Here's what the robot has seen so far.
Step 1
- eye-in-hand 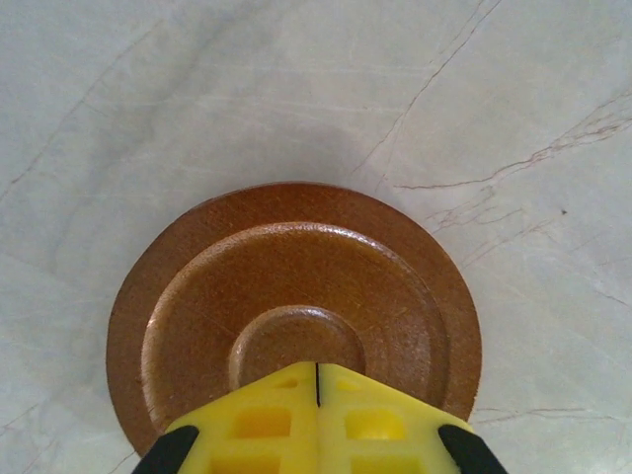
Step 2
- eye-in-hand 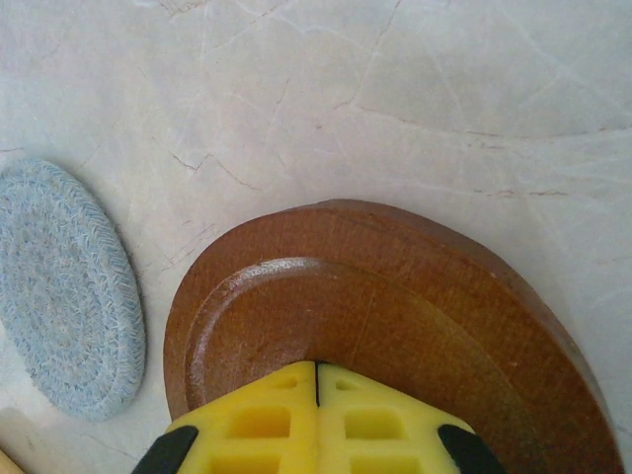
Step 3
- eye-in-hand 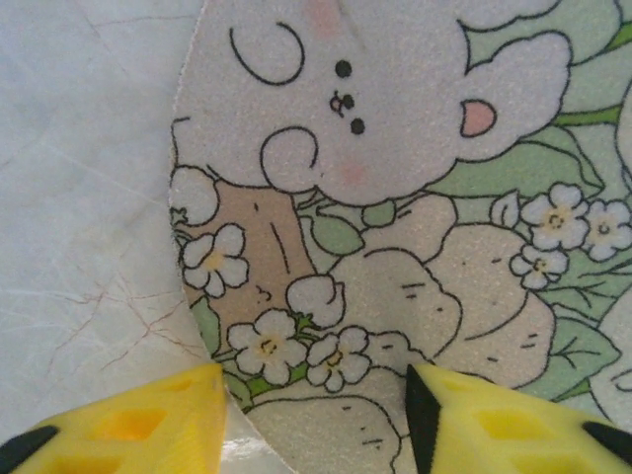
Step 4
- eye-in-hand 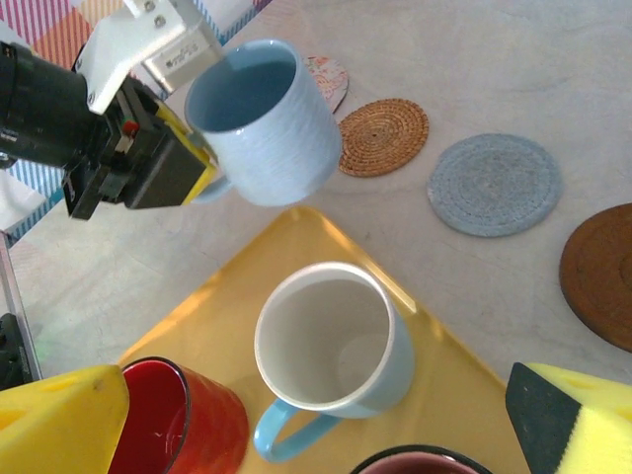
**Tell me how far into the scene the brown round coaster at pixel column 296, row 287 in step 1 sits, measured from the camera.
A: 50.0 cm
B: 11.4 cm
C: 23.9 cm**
B

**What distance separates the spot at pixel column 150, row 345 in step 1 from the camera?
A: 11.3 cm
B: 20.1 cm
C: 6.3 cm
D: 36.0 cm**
A

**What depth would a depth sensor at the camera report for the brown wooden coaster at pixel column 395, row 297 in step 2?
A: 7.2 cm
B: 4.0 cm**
A

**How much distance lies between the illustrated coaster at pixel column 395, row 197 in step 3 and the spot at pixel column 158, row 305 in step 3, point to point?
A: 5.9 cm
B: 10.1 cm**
A

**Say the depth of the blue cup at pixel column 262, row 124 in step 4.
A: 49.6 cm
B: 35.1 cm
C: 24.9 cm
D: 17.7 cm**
C

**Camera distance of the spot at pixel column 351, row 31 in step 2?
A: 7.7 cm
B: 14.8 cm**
A

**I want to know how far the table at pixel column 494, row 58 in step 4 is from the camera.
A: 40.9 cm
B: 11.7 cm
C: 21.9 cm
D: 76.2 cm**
A

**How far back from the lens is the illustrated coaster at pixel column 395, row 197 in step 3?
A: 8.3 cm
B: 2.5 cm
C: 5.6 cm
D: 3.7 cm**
A

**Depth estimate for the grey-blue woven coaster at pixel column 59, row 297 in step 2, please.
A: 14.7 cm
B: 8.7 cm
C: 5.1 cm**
A

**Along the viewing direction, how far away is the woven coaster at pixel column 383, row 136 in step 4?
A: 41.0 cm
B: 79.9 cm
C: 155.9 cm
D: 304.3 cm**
A

